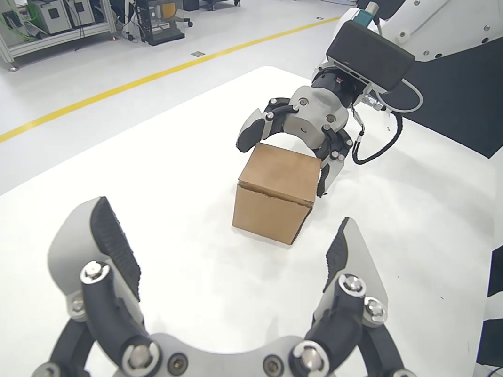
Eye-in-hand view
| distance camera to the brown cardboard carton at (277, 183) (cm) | 23.9 |
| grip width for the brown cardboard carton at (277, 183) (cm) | 8.0 |
